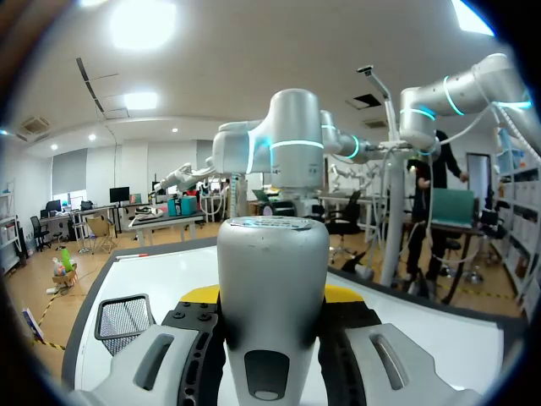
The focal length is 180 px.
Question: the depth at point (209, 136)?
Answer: Estimated at 462 cm.

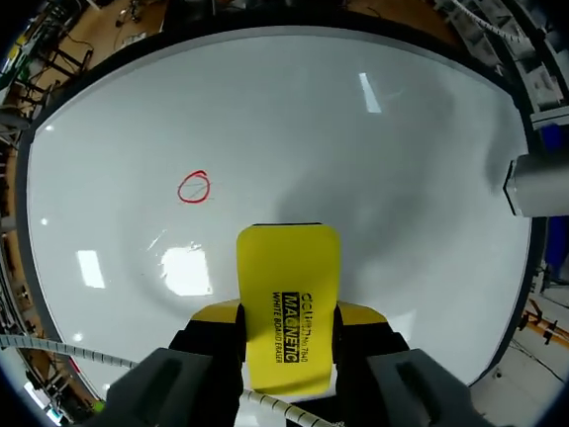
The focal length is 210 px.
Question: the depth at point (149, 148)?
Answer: Estimated at 15 cm.

